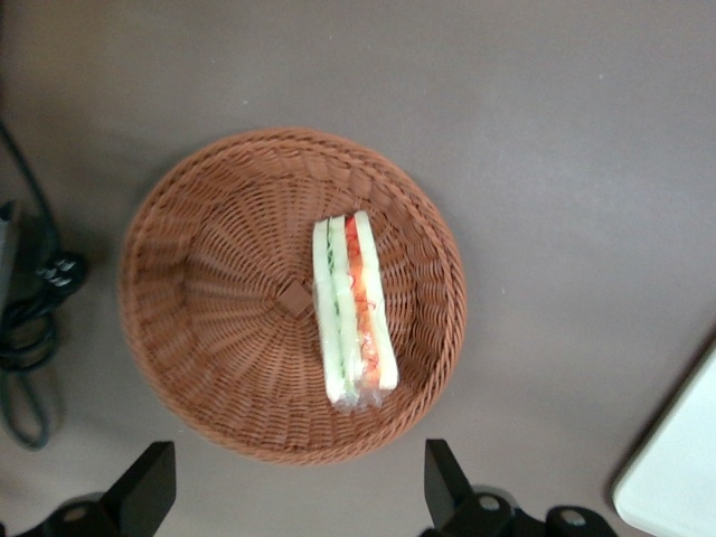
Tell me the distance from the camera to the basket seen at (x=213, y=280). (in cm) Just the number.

39.5

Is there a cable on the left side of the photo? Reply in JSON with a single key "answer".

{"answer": "yes"}

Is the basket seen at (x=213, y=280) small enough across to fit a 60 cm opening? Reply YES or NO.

YES

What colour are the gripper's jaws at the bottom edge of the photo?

The gripper's jaws are black.

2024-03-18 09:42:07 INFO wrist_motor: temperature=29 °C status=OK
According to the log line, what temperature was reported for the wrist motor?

The wrist motor's temperature was reported as 29 °C.

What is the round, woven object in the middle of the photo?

A wicker basket

